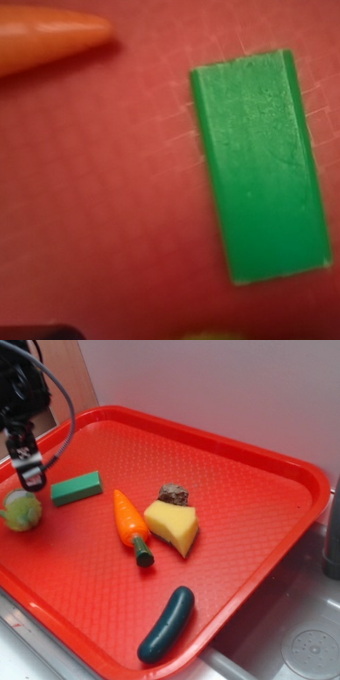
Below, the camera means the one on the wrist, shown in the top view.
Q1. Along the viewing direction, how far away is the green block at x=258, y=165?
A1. 10.5 cm

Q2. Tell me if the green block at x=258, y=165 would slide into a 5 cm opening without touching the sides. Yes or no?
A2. yes

